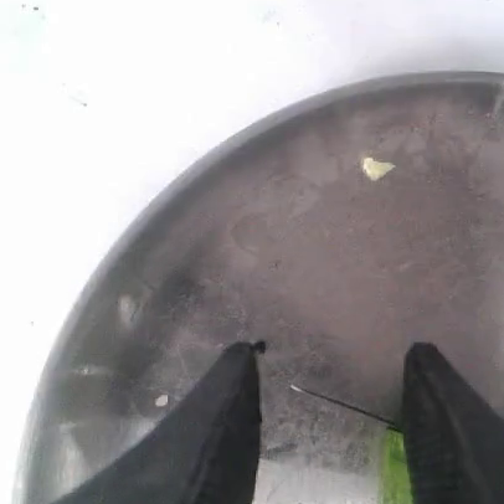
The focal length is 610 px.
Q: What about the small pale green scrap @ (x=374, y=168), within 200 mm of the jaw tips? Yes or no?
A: yes
